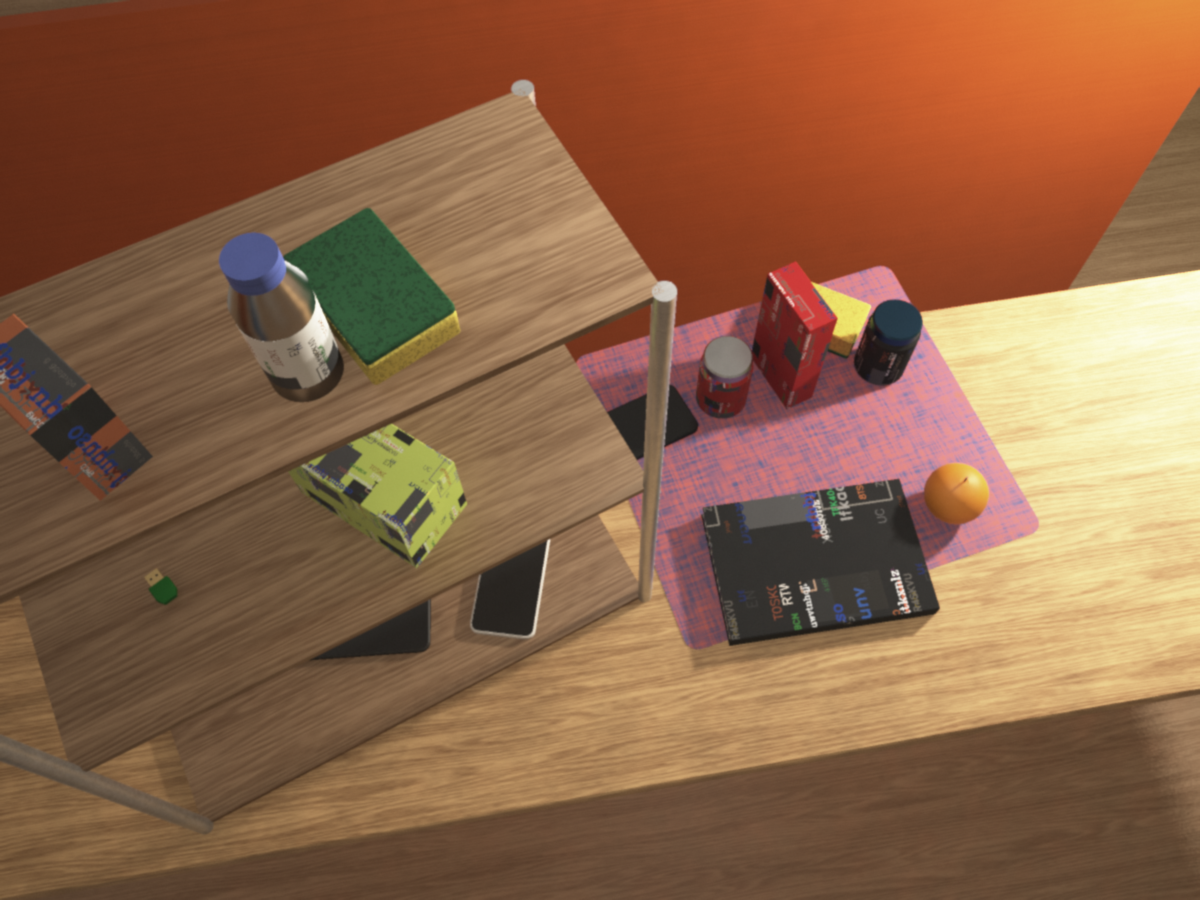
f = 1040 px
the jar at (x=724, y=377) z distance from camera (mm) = 1166
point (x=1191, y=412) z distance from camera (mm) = 1245
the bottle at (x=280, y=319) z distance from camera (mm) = 544
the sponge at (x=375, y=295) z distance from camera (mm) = 612
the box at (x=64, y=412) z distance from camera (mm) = 524
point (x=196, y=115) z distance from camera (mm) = 1256
